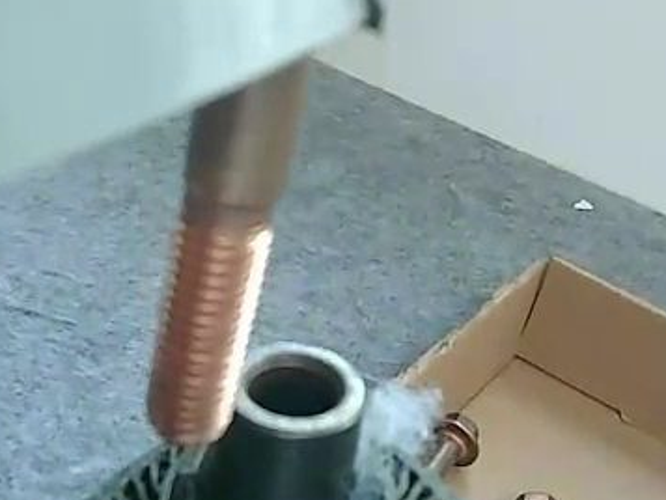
Q1. camera to the surface at (273, 476) distance pls
A1. Maybe 10.4 cm.

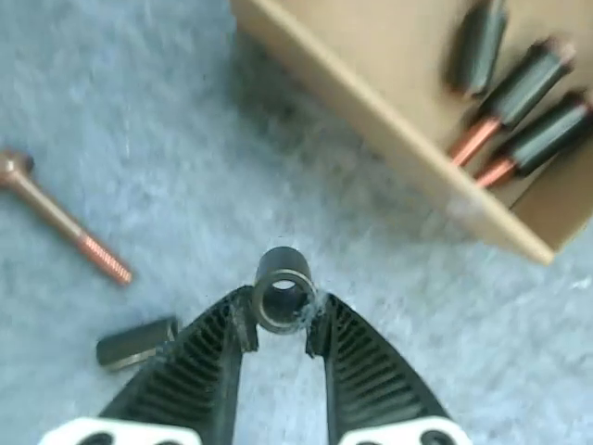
Q2. camera to the surface at (472, 306) distance pls
A2. Maybe 20.1 cm.

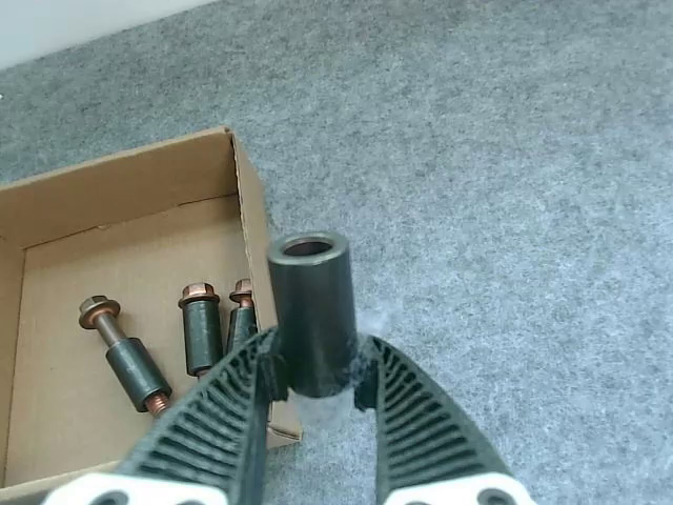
Q3. camera to the surface at (231, 242) distance pls
A3. Maybe 26.4 cm.

